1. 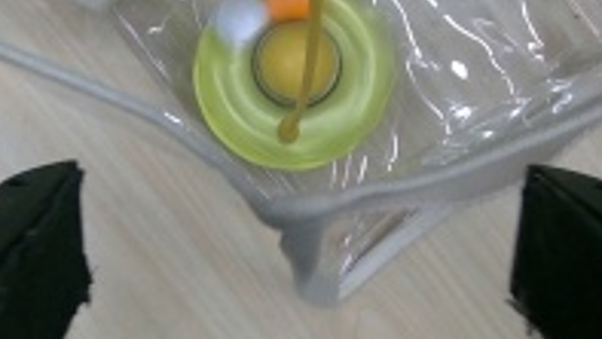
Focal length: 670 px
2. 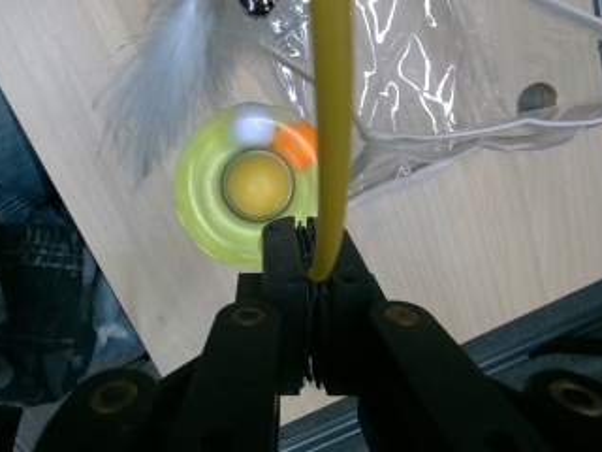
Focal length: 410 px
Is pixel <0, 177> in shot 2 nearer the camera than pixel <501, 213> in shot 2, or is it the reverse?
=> pixel <0, 177> in shot 2
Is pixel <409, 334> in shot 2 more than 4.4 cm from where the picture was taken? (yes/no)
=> yes
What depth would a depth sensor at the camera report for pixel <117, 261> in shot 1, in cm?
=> 32.9 cm
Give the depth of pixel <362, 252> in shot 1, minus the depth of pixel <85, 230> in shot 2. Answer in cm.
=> -5.6 cm
